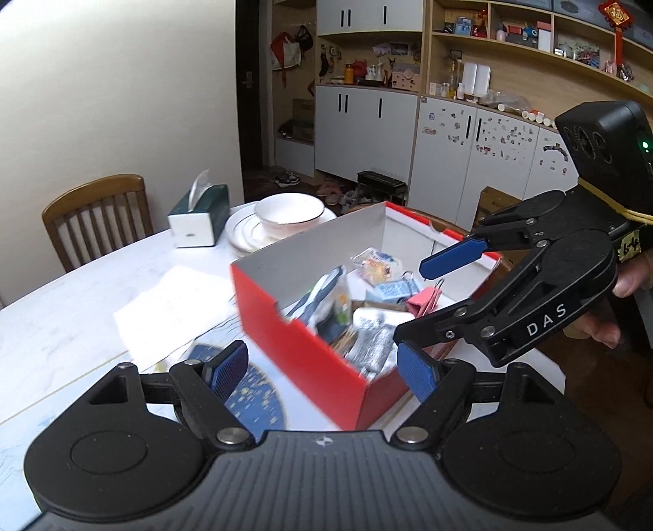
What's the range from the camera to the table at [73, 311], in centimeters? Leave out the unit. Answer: 39.8
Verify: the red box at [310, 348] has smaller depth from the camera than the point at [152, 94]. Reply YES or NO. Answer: YES
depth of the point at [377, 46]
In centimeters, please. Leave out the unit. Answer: 203.4
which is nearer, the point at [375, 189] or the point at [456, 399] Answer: point at [456, 399]
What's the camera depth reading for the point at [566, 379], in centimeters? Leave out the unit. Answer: 31.2
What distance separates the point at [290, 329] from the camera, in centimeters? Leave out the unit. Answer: 27.6
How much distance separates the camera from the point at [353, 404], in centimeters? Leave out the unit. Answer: 23.9
